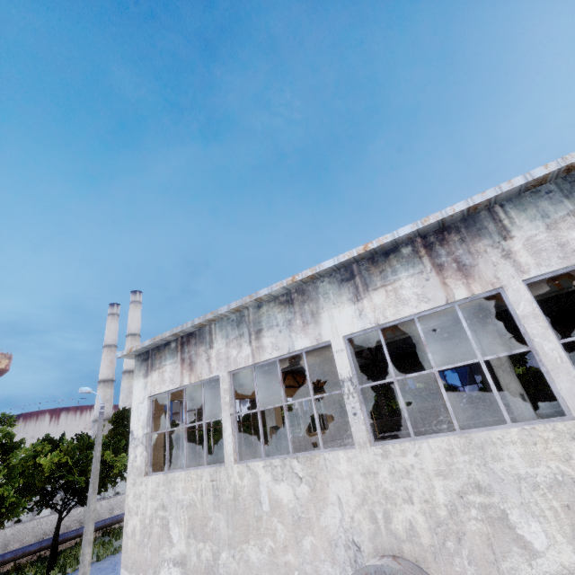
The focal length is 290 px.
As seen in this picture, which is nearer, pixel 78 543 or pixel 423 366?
pixel 423 366

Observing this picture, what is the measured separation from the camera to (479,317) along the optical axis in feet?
27.6

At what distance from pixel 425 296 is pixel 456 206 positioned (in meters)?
2.23

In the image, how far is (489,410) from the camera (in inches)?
781

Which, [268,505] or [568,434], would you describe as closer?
[568,434]

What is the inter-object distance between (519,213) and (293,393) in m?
18.4

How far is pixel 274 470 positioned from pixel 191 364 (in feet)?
15.3

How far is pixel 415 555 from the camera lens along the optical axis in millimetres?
5598

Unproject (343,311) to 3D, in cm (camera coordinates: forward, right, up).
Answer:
(790, 154, -65)

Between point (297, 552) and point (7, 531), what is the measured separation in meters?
29.7

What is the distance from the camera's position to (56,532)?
20.1 meters

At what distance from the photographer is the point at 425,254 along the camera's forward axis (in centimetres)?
720

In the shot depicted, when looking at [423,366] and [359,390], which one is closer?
[359,390]

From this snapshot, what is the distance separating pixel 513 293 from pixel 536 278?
0.58 m

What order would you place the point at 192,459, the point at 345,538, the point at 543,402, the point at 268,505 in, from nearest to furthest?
the point at 345,538 → the point at 268,505 → the point at 543,402 → the point at 192,459

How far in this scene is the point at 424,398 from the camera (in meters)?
26.6

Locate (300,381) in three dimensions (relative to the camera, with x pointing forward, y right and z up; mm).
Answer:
(22922, 1039, -7485)

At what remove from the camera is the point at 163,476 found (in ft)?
31.2

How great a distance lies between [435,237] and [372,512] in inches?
254

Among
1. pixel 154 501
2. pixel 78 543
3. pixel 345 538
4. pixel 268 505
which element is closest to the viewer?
pixel 345 538

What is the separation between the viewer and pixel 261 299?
9.30m

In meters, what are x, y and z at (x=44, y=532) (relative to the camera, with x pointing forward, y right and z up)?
(23.95, -20.25, -20.40)

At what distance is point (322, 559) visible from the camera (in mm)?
6402
